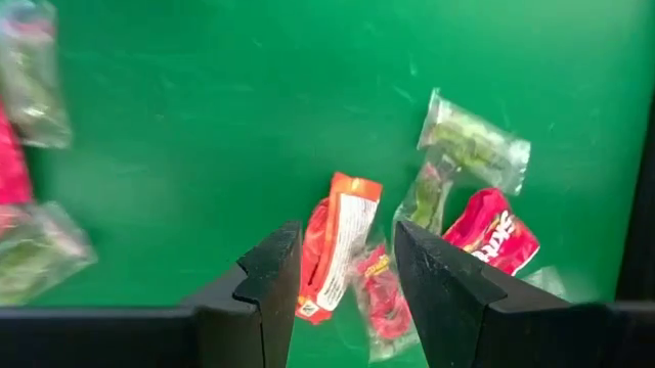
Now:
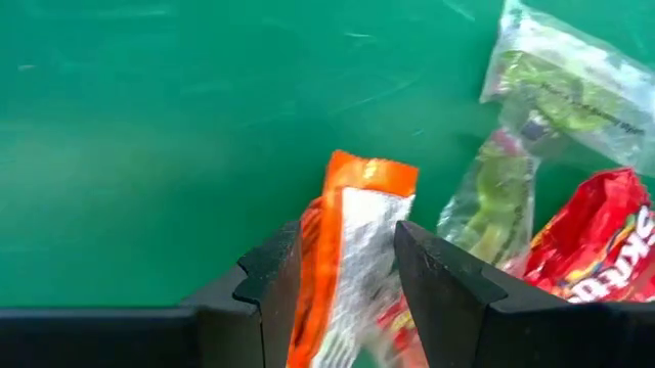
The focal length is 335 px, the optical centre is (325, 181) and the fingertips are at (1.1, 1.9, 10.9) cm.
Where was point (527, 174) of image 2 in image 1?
[439, 189]
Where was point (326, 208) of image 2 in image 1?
[330, 204]
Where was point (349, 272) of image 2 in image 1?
[342, 240]
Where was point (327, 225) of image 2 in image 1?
[330, 213]
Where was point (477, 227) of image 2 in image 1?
[414, 218]
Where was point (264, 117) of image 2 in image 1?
[295, 151]
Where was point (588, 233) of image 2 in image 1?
[474, 224]
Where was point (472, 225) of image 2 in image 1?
[412, 218]
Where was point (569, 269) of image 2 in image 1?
[464, 244]
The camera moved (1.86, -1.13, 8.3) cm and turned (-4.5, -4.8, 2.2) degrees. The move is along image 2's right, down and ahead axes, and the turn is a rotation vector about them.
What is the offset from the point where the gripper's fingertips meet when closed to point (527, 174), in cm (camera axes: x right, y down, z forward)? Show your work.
In image 1: (439, 189)
Lens distortion: small
Corrected for the turn = (439, 189) rotated by (4.5, 4.8, -2.2) degrees = (471, 157)
Disparity in x = 471 - 527 = -56 px
Pixels from centre = 471 - 325 = 146 px
Depth = (focal length * move right - pixels from centre * move ahead) / disparity = (335 * 1.86 - 146 * 8.3) / (-56) = (623.1 - 1211.8) / (-56) = -588.7 / (-56) = 10.5 cm
Right of the camera = (x - centre x) * depth / focal length = (527 - 325) * 10.5 / 335 = 6.3 cm
Down from the camera = (y - centre y) * depth / focal length = (174 - 181) * 10.5 / 335 = -0.2 cm
Offset = (right, down, depth) - fingertips = (6.3, -0.2, 10.5) - (1.1, 1.9, 10.9) = (5.2, -2.1, -0.4) cm
Between the fingers? no
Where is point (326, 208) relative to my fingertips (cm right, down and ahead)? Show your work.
In image 1: (330, 204)
Lens distortion: small
Corrected for the turn = (330, 204) rotated by (4.5, 4.8, -2.2) degrees = (359, 177)
Disparity in x = 359 - 326 = 33 px
Pixels from centre = 359 - 325 = 34 px
Depth = (focal length * move right - pixels from centre * move ahead) / disparity = (335 * 1.86 - 34 * 8.3) / 33 = (623.1 - 282.2) / 33 = 340.9 / 33 = 10.3 cm
Right of the camera = (x - centre x) * depth / focal length = (326 - 325) * 10.3 / 335 = 0.0 cm
Down from the camera = (y - centre y) * depth / focal length = (208 - 181) * 10.3 / 335 = 0.8 cm
Offset = (right, down, depth) - fingertips = (0.0, 0.8, 10.3) - (1.1, 1.9, 10.9) = (-1.1, -1.1, -0.6) cm
Between the fingers? maybe
